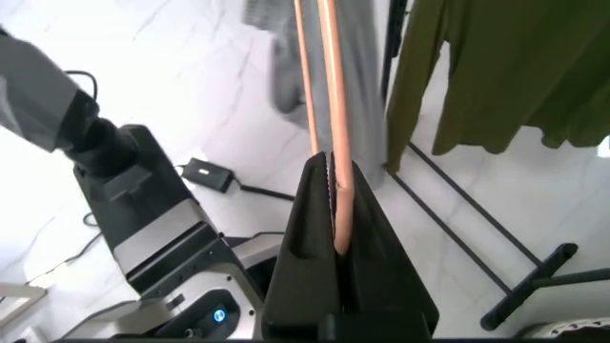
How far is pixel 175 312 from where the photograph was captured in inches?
16.45

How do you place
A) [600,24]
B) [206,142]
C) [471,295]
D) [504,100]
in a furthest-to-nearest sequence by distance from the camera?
1. [206,142]
2. [471,295]
3. [504,100]
4. [600,24]

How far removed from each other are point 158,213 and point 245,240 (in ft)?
1.516

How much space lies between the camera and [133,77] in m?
1.621

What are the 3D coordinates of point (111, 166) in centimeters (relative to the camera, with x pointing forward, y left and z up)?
(49.6, 31.0, 0.6)

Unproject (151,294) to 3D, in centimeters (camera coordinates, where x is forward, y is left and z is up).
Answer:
(44.8, 22.3, -18.4)

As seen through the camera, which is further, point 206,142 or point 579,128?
point 206,142

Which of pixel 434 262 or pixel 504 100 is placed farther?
pixel 434 262

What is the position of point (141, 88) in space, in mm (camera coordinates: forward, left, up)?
(1579, 832, 425)

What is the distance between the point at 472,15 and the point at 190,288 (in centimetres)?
60.3

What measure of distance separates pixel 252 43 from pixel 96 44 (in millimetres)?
950

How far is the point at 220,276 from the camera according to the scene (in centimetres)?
44.7

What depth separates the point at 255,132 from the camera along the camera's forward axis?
1.388m

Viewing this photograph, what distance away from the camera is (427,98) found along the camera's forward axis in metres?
1.336

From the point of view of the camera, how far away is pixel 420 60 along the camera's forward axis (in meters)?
0.592

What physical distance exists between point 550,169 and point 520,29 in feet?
2.923

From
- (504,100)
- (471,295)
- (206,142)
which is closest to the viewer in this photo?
(504,100)

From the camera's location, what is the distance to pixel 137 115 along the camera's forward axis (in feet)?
4.908

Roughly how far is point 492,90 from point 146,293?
0.721 meters

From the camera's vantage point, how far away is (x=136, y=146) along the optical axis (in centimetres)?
53.4

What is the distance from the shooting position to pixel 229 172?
1.228m

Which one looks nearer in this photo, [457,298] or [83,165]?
[83,165]

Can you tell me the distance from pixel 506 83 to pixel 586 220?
82.7 cm
